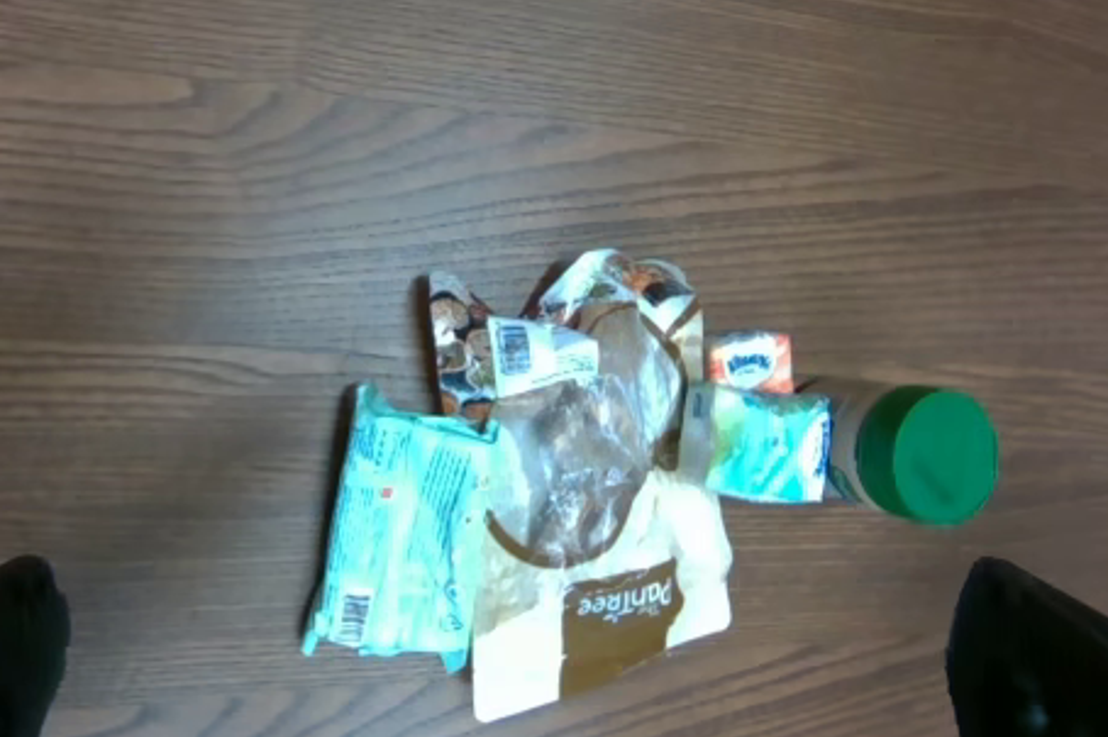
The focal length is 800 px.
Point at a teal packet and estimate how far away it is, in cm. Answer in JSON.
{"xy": [394, 608], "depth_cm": 36.3}
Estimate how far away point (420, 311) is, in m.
0.39
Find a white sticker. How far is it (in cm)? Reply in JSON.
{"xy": [545, 352], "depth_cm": 36.3}
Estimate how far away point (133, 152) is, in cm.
35.4
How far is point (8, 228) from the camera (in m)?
0.34
